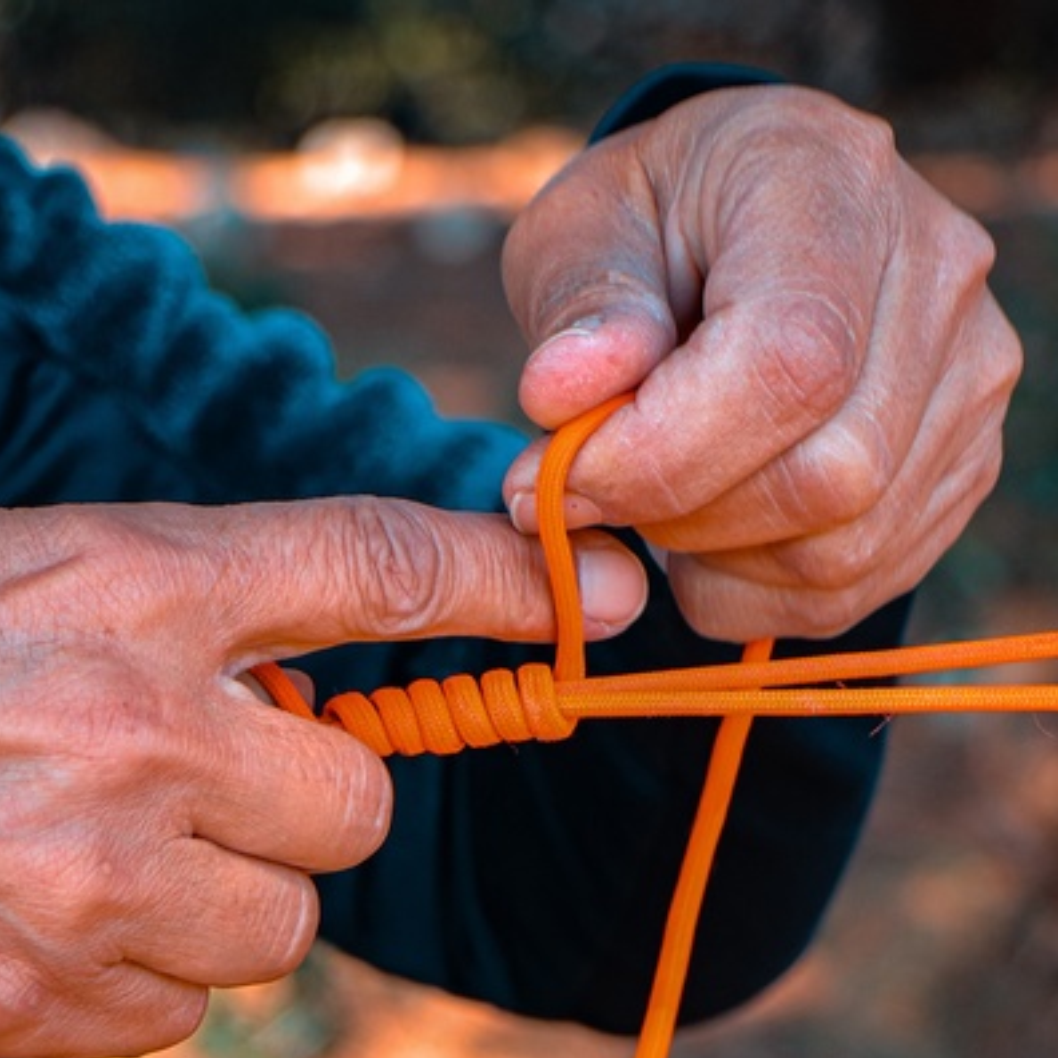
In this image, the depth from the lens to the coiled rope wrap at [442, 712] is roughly 79.2 centimetres.
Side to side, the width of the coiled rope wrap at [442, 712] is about 1.8 centimetres.
